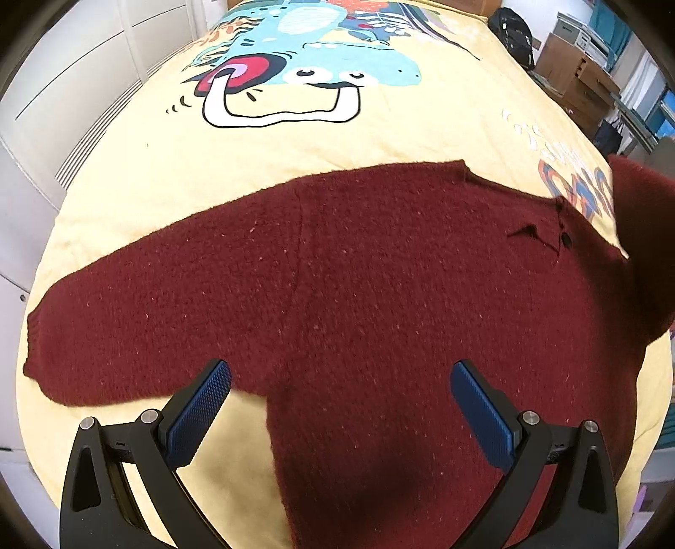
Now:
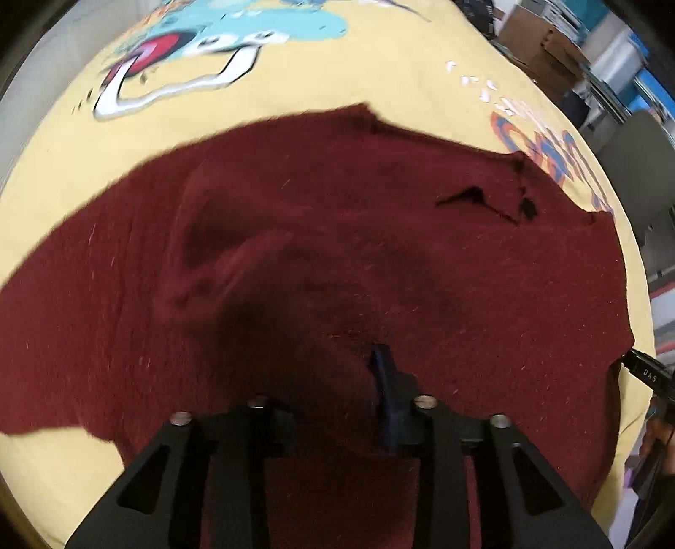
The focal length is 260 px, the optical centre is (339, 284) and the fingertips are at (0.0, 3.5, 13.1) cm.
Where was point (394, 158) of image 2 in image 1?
[479, 201]
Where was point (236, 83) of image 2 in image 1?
[353, 122]
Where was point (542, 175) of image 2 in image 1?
[576, 213]
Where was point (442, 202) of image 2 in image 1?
[510, 235]
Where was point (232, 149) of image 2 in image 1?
[379, 182]
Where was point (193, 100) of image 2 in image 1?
[318, 129]
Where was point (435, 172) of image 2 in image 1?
[505, 213]
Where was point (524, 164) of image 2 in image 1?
[563, 206]
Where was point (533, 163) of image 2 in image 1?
[569, 204]
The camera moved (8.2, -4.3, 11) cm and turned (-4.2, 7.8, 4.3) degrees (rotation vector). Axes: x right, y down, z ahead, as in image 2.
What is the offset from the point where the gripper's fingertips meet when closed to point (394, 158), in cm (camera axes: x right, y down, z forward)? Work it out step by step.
In image 1: (479, 201)
Lens distortion: too large to triangulate
Estimated depth ≈ 15.8 cm
Right of the camera ≈ 3.8 cm
Down from the camera ≈ -8.6 cm
Offset = (right, down, depth) − fingertips = (3.8, -8.6, 15.8) − (0.0, 3.5, 13.1) = (3.8, -12.1, 2.7) cm
Between the fingers? no
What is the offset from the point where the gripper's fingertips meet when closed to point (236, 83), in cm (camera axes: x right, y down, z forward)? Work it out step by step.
In image 1: (353, 122)
Lens distortion: too large to triangulate
Estimated depth ≈ 18.2 cm
Right of the camera ≈ -10.0 cm
Down from the camera ≈ -19.6 cm
Offset = (right, down, depth) − fingertips = (-10.0, -19.6, 18.2) − (0.0, 3.5, 13.1) = (-10.0, -23.1, 5.1) cm
Between the fingers? no
